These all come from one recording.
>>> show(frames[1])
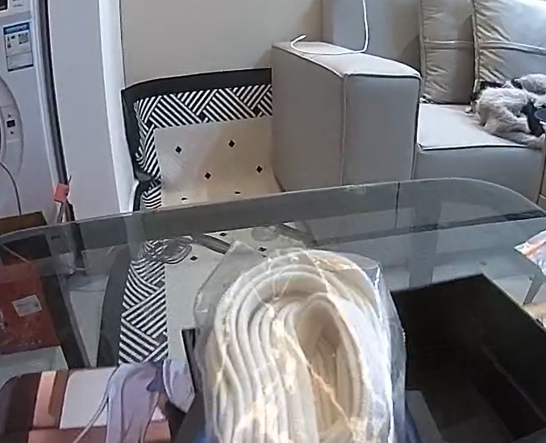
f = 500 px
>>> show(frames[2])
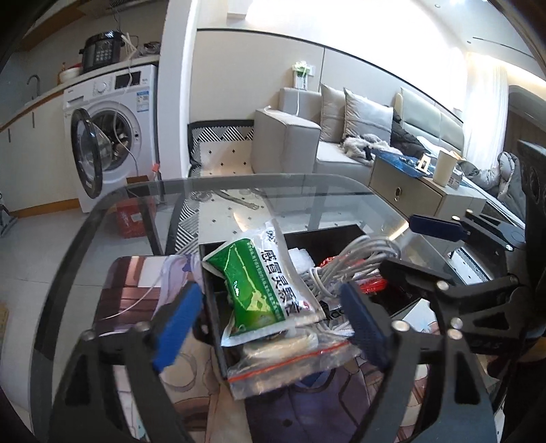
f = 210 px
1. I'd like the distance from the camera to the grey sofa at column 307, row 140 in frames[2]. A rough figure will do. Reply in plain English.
The photo places the grey sofa at column 307, row 140 in frames[2] at a depth of 94 cm.
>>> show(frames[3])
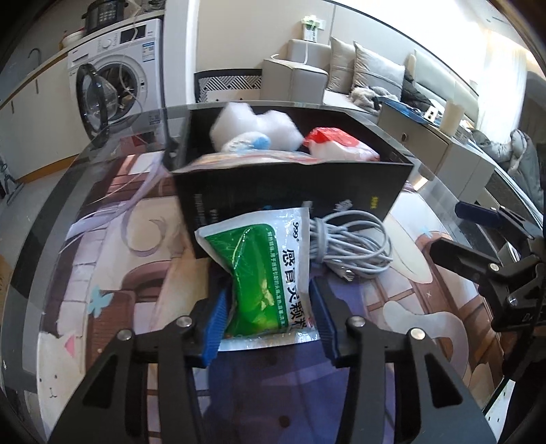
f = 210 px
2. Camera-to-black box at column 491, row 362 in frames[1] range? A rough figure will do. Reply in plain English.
In camera coordinates, the black box at column 491, row 362 in frames[1] has a depth of 26 cm.
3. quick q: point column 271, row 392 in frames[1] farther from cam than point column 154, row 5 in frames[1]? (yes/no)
No.
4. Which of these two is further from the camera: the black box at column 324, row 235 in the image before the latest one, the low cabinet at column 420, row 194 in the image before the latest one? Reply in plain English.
Between the black box at column 324, row 235 in the image before the latest one and the low cabinet at column 420, row 194 in the image before the latest one, the object deeper in the scene is the low cabinet.
